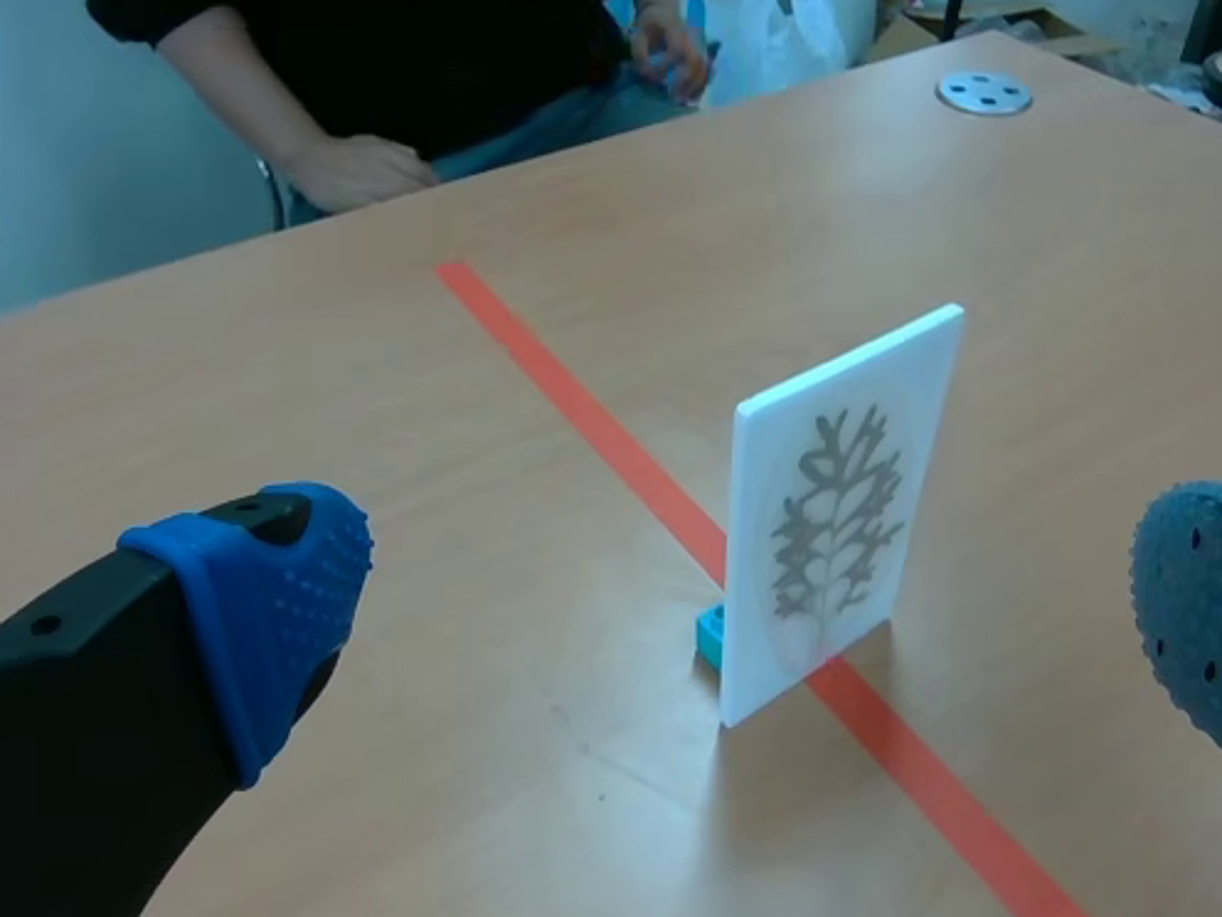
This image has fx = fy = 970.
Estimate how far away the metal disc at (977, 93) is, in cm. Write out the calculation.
True size ≈ 7.6 cm
Edges: (937, 93), (1028, 93)
Size in the image = 1028 - 937 = 91 px
Distance from the camera = focal length × true size / size in the image = 970 × 7.6 / 91 = 81.0 cm
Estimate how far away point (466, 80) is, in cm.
95.5
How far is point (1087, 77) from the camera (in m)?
0.830
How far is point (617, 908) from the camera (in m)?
0.321
